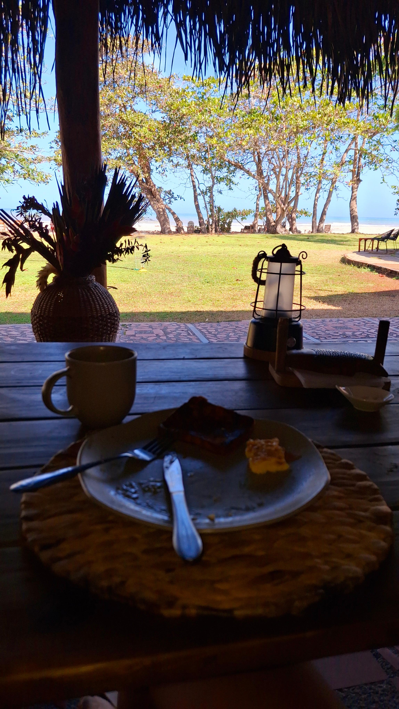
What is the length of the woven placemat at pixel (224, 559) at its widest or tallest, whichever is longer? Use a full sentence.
Along its longest axis, the woven placemat at pixel (224, 559) measures 335mm.
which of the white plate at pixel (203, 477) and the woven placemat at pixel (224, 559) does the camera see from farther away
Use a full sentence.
Checking the white plate at pixel (203, 477) against the woven placemat at pixel (224, 559), the farther from the camera turns out to be the white plate.
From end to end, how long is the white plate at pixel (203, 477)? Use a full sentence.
The real-world length of the white plate at pixel (203, 477) comes to approximately 267mm.
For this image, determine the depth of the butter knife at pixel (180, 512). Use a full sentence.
From the viewpoint of this photo, the butter knife at pixel (180, 512) is 618mm away.
